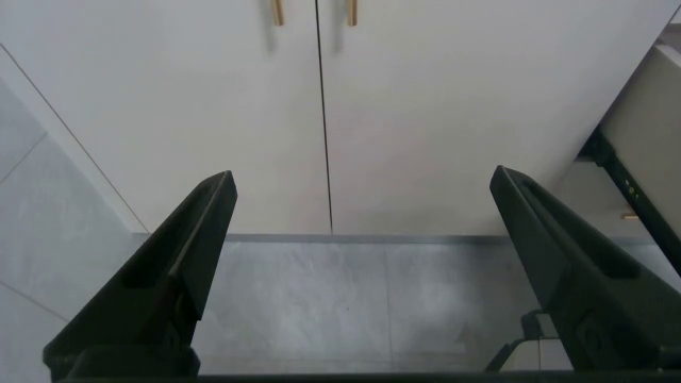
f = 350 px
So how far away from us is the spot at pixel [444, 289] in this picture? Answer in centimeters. 77.2 centimeters
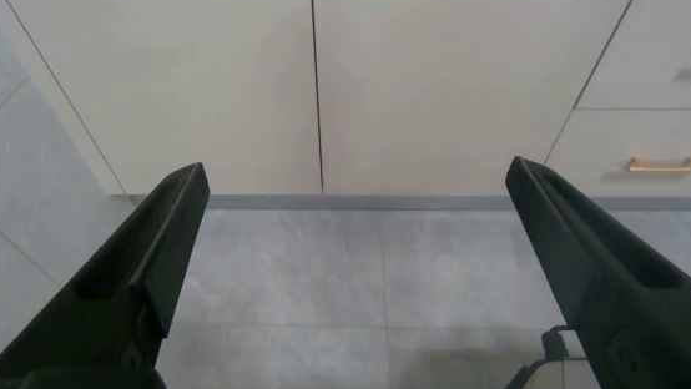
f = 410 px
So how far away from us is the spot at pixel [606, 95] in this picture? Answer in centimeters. 62.2 centimeters
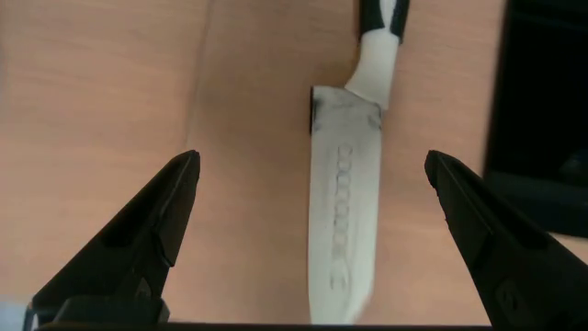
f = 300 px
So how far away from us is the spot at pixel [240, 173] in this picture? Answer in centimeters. 18.4 centimeters
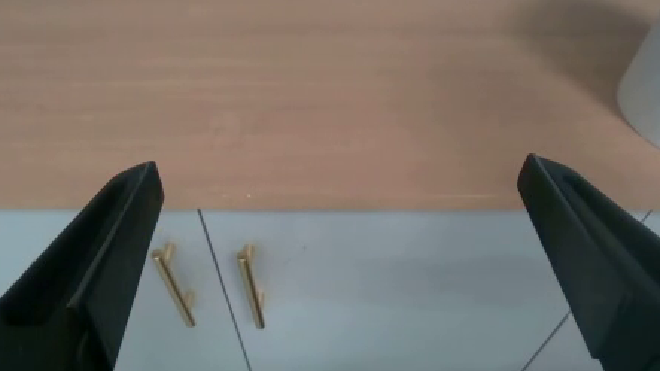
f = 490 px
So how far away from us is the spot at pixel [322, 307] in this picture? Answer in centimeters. 55.2 centimeters
